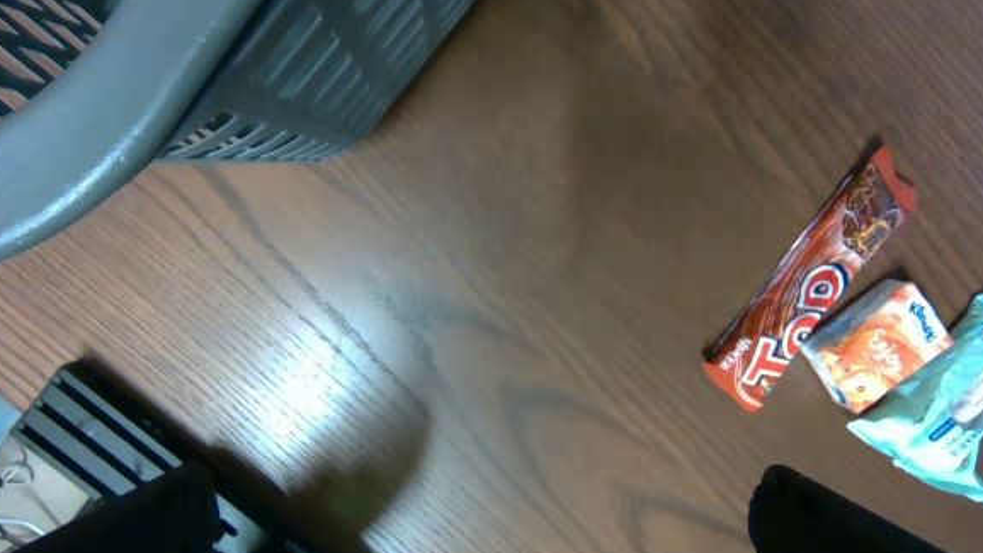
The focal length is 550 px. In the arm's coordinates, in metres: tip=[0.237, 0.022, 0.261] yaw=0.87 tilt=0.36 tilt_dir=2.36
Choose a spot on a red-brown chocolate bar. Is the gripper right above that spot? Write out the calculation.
Red-brown chocolate bar: at (869, 206)
Going straight down, the gripper lands at: (469, 310)
Offset right in the picture ≈ 0.244 m
Offset up in the picture ≈ 0.069 m
Picture right, in the arm's axes = (cos(yaw), sin(yaw)) = (cos(0.87), sin(0.87)) = (0.645, 0.764)
Picture up, in the arm's axes = (-sin(yaw), cos(yaw)) = (-0.764, 0.645)
Move = offset right × picture right + offset up × picture up = 0.244 × (0.645, 0.764) + 0.069 × (-0.764, 0.645) = (0.105, 0.231) m
New position = tip + move = (0.237, 0.022) + (0.105, 0.231) = (0.342, 0.253) m
Distance to move = √(0.105² + 0.231²) = 0.254 m
Lined up (within 0.02 m)? 0.254 ≥ 0.02, so no
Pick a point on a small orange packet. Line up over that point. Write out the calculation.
Small orange packet: at (864, 351)
Going straight down, the gripper lands at: (469, 310)
Offset right in the picture ≈ 0.241 m
Offset up in the picture ≈ -0.019 m
Picture right, in the arm's axes = (cos(yaw), sin(yaw)) = (cos(0.87), sin(0.87)) = (0.645, 0.764)
Picture up, in the arm's axes = (-sin(yaw), cos(yaw)) = (-0.764, 0.645)
Move = offset right × picture right + offset up × picture up = 0.241 × (0.645, 0.764) + (-0.019) × (-0.764, 0.645) = (0.170, 0.172) m
New position = tip + move = (0.237, 0.022) + (0.170, 0.172) = (0.407, 0.194) m
Distance to move = √(0.170² + 0.172²) = 0.242 m
Lined up to begin with (within 0.02 m)? 0.242 ≥ 0.02, so no
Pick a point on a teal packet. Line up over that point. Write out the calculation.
Teal packet: at (932, 417)
Going straight down, the gripper lands at: (469, 310)
Offset right in the picture ≈ 0.284 m
Offset up in the picture ≈ -0.060 m
Picture right, in the arm's axes = (cos(yaw), sin(yaw)) = (cos(0.87), sin(0.87)) = (0.645, 0.764)
Picture up, in the arm's axes = (-sin(yaw), cos(yaw)) = (-0.764, 0.645)
Move = offset right × picture right + offset up × picture up = 0.284 × (0.645, 0.764) + (-0.060) × (-0.764, 0.645) = (0.229, 0.178) m
New position = tip + move = (0.237, 0.022) + (0.229, 0.178) = (0.466, 0.200) m
Distance to move = √(0.229² + 0.178²) = 0.290 m
Lined up to begin with (within 0.02 m)? 0.290 ≥ 0.02, so no
